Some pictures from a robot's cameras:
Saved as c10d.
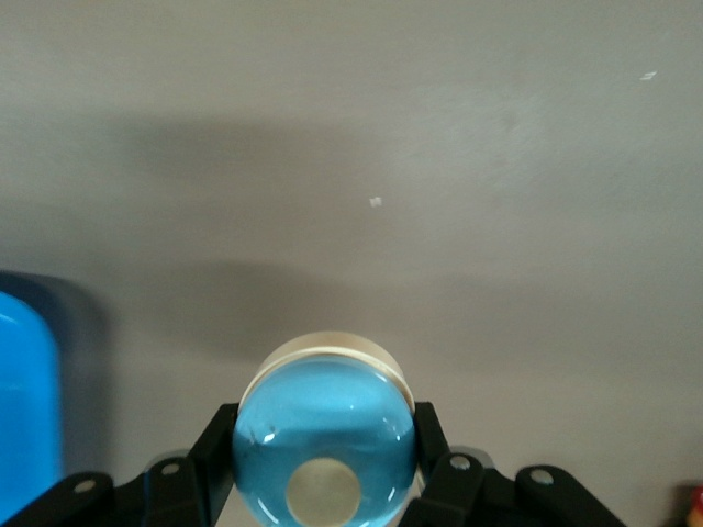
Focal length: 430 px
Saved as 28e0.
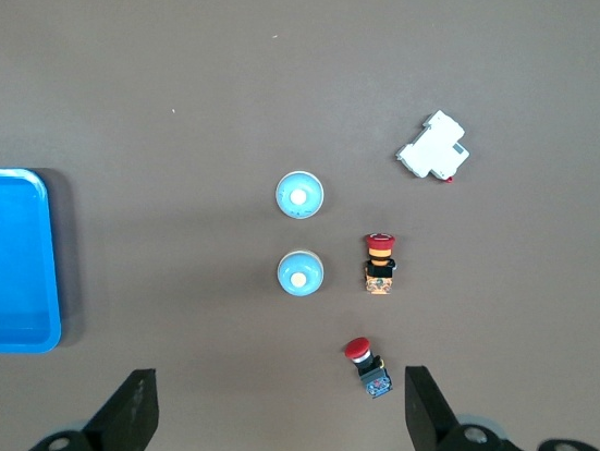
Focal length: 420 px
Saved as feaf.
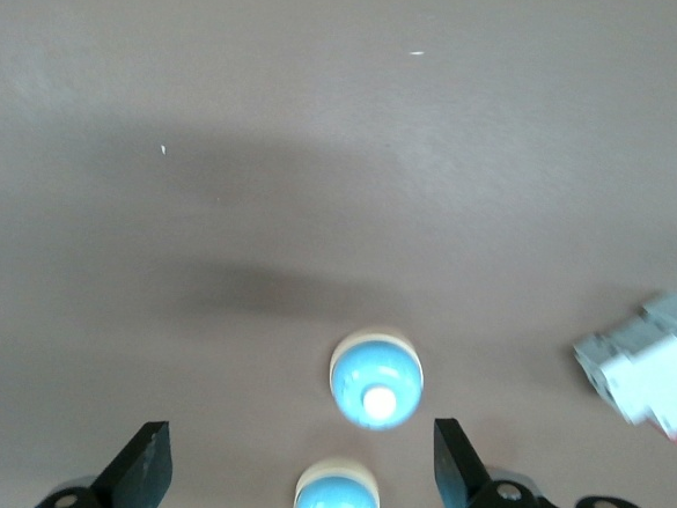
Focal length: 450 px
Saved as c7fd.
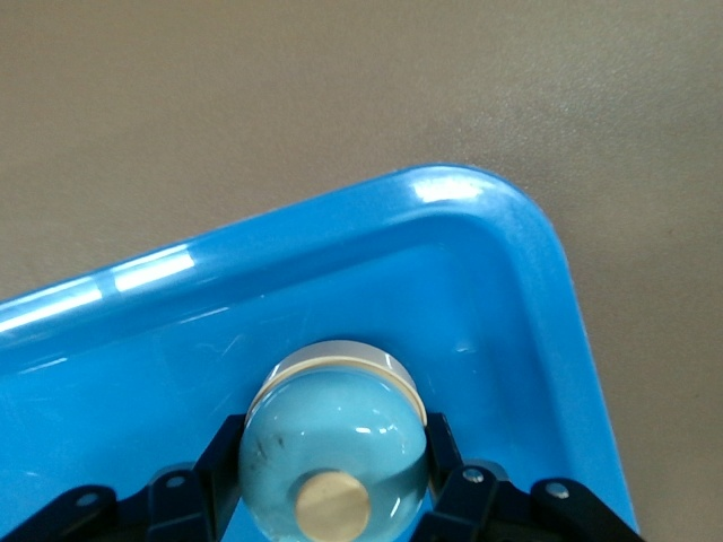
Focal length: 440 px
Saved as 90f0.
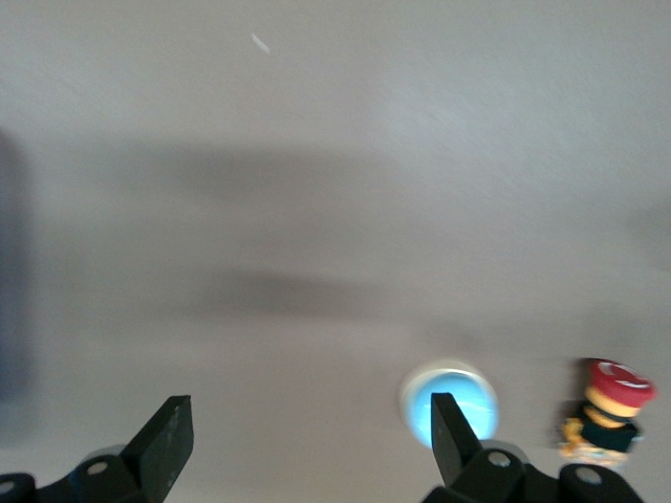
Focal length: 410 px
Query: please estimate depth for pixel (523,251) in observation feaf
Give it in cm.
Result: 29.4
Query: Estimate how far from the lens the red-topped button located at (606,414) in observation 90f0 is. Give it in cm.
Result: 27.1
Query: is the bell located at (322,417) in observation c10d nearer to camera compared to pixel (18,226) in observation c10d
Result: Yes
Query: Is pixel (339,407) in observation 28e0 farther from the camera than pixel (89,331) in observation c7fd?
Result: Yes
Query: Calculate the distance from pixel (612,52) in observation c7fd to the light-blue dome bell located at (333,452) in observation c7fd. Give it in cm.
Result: 15.6
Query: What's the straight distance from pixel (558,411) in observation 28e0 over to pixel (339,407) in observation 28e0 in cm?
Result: 31.6
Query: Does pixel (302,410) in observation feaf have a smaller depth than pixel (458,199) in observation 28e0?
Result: Yes
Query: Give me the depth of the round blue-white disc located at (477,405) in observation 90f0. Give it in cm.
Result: 27.0
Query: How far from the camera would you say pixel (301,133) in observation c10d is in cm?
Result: 23.9
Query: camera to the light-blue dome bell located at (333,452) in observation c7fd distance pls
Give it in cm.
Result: 11.8
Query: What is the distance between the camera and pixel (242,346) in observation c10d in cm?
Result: 27.3
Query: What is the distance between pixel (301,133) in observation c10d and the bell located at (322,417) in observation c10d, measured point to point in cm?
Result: 16.9
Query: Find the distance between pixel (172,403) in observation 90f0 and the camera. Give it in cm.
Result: 13.9
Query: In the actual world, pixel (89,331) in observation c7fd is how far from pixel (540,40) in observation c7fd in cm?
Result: 17.7
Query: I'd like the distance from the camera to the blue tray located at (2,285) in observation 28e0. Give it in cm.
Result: 62.6
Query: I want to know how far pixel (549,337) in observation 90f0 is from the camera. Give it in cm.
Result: 28.7
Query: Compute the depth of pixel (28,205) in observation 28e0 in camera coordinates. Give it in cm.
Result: 60.1
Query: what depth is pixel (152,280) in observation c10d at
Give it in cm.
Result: 26.0
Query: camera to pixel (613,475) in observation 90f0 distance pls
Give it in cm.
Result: 9.5
